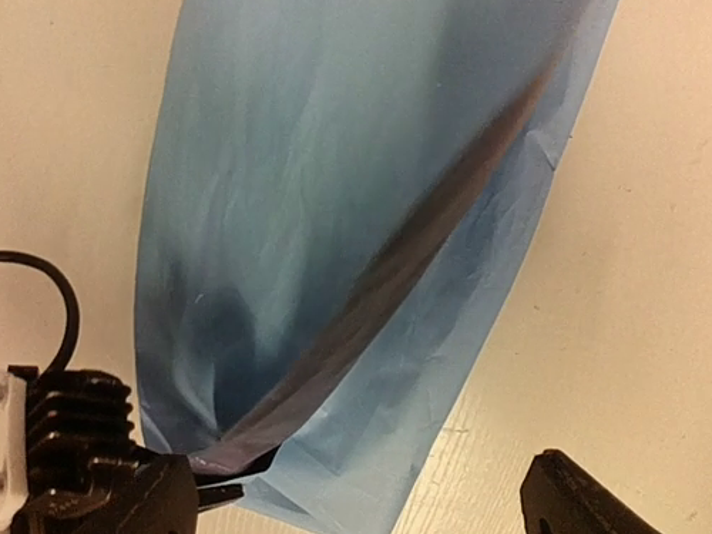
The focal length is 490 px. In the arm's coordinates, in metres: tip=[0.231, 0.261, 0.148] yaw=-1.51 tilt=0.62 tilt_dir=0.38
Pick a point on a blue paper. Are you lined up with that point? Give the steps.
Blue paper: at (358, 32)
Where the gripper would land if it went straight down: (428, 373)
Error right in the picture ≈ -0.035 m
Error up in the picture ≈ 0.192 m
Picture right, in the arm's axes = (cos(yaw), sin(yaw)) = (cos(-1.51), sin(-1.51)) = (0.061, -0.998)
Picture up, in the arm's axes = (-sin(yaw), cos(yaw)) = (0.998, 0.061)
Move = error right · picture right + error up · picture up = -0.035 · (0.061, -0.998) + 0.192 · (0.998, 0.061) = (0.189, 0.047) m
New position = tip + move = (0.231, 0.261) + (0.189, 0.047) = (0.420, 0.308) m
Length of the move = √(0.189² + 0.047²) = 0.195 m
Lined up (within 0.02 m)? 0.195 ≥ 0.02, so no
